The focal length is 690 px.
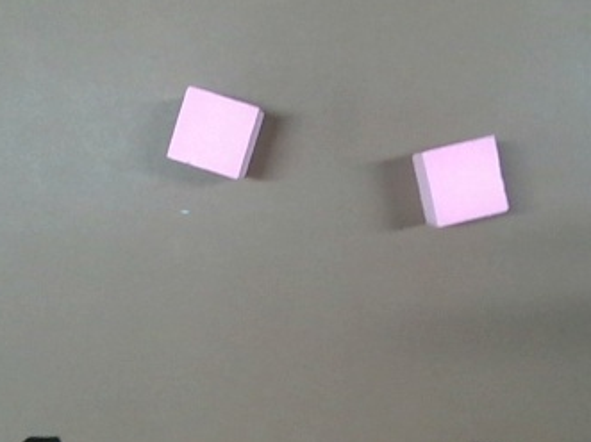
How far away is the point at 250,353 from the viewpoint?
62.9 centimetres

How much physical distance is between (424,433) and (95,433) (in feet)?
0.988

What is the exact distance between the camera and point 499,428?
62.8cm

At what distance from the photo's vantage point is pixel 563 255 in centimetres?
61.5

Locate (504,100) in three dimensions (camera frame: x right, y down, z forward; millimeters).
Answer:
(185, -107, 607)

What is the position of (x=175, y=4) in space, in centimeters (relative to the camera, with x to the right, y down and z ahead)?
(-10.5, -19.1, 60.9)

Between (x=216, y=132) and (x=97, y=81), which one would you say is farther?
(x=97, y=81)

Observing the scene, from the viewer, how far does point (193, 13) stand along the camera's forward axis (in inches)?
24.01

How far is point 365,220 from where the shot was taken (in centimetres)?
61.8

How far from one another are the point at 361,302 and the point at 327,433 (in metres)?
0.126

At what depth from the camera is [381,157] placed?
0.614m

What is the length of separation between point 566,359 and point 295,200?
285 millimetres

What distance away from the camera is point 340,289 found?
2.045 ft

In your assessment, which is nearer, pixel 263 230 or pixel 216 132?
pixel 216 132

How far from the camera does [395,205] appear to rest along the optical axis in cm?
61.7

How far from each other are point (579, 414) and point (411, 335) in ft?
0.561

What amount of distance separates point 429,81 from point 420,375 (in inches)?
10.42

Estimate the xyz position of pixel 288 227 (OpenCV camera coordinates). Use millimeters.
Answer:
(-6, 6, 621)

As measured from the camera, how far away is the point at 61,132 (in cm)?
62.0

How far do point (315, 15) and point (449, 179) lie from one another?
19.0cm

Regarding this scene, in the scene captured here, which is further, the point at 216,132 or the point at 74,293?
the point at 74,293
